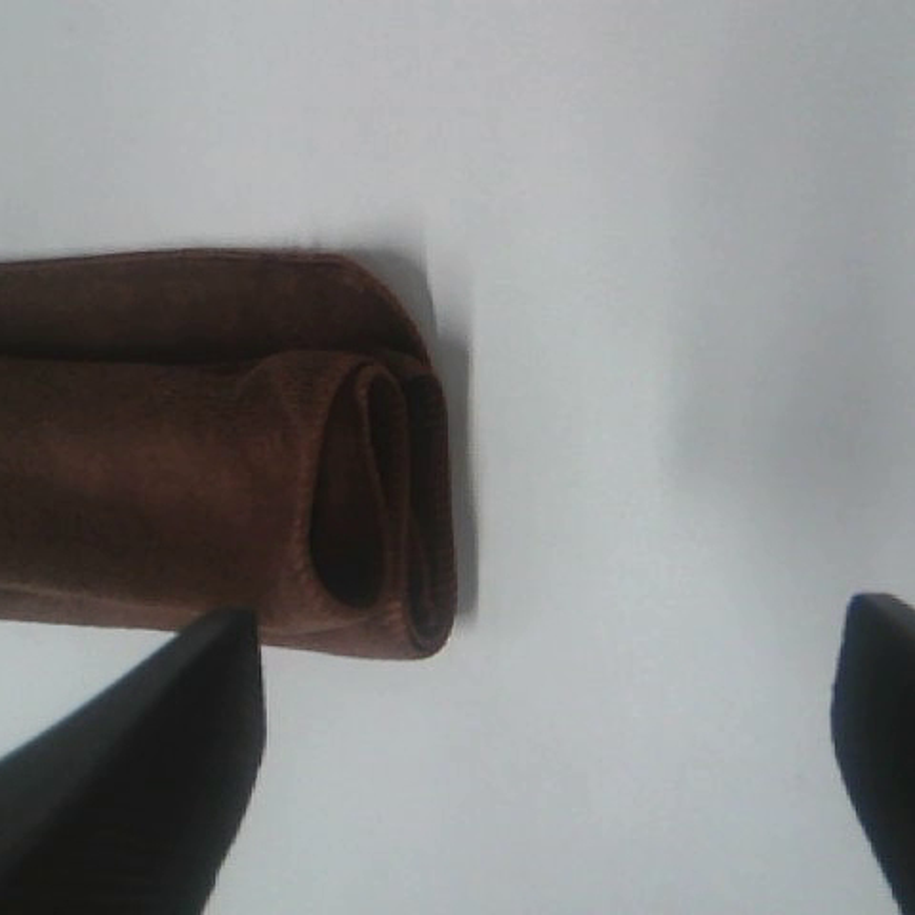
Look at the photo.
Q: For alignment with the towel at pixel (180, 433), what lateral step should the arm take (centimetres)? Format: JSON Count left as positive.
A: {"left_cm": 8}
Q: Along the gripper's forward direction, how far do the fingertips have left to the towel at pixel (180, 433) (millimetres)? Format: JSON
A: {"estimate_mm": 106}
